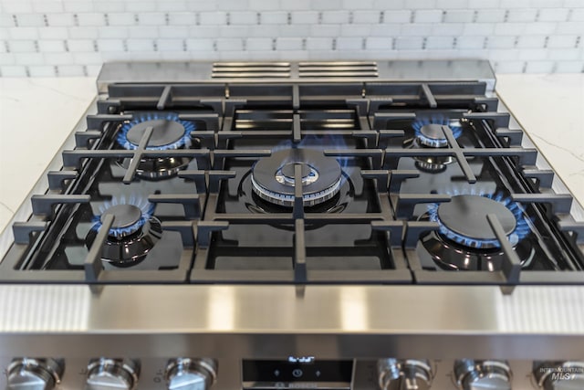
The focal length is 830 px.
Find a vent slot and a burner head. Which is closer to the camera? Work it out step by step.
Vent slot: pixel (250, 69), depth ≈ 142.1 cm
Burner head: pixel (475, 221), depth ≈ 104.9 cm
Comparison: 104.9 < 142.1
Answer: burner head
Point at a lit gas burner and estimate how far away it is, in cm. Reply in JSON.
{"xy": [475, 232], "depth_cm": 103.0}
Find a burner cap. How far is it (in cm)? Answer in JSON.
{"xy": [283, 176], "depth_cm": 112.7}
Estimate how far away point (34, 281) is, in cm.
97.6
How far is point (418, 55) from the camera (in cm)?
144.6
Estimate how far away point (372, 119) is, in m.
1.30
